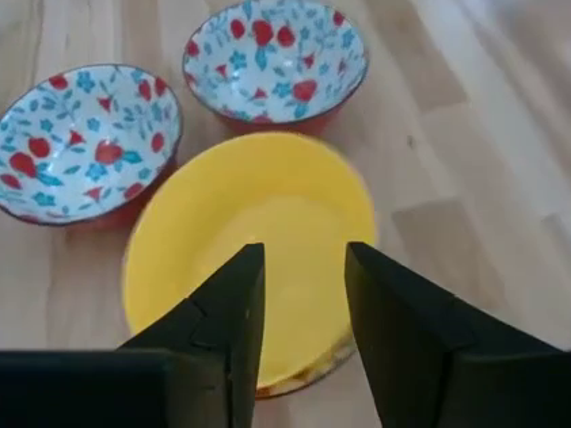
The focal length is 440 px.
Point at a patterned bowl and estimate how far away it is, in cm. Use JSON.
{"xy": [276, 56], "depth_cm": 33.6}
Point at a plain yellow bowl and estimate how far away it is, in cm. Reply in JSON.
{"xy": [267, 190], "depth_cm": 23.3}
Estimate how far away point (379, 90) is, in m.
0.34
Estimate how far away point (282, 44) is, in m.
0.33
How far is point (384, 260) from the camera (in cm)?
9.4
